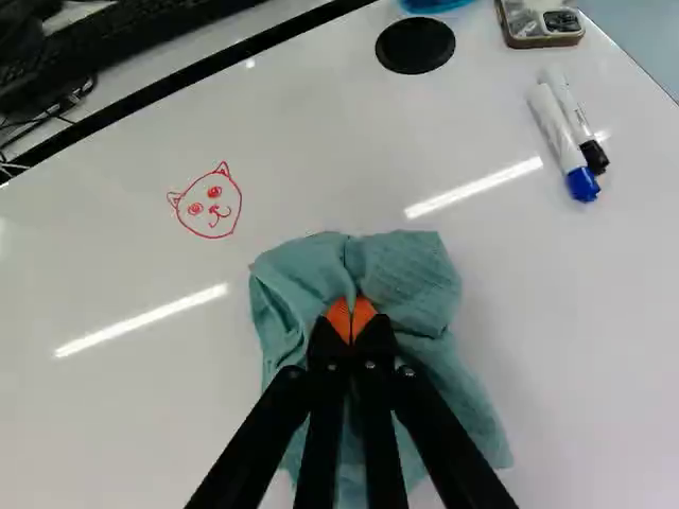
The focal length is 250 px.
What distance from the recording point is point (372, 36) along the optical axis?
304mm

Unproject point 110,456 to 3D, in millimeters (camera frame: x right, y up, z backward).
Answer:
(-211, -170, -215)

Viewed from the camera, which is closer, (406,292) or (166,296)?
(406,292)

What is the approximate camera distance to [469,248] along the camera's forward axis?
22.3 centimetres

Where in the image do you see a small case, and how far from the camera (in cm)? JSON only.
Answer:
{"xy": [539, 22], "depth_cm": 26.2}

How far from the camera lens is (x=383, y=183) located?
0.251m

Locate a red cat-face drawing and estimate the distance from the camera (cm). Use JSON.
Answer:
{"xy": [209, 200], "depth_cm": 27.4}

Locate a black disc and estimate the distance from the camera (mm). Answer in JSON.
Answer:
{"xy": [416, 46], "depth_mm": 288}

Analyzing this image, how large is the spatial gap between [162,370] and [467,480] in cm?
25.9

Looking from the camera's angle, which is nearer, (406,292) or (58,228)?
(406,292)

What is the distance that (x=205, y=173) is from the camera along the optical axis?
0.284 m

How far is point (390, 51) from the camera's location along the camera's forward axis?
291 millimetres

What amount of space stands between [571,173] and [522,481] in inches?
9.72

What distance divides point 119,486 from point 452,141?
438 mm

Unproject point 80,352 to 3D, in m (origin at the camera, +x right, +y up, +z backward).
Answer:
(-0.269, -0.088, -0.245)

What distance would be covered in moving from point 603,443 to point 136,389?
38.2 centimetres

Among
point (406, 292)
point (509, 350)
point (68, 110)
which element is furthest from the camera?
point (68, 110)

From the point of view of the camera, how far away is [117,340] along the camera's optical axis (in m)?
0.243

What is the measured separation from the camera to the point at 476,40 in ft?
0.922

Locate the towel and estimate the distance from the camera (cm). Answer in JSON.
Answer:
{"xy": [410, 278], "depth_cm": 17.3}

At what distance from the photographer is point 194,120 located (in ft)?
1.010
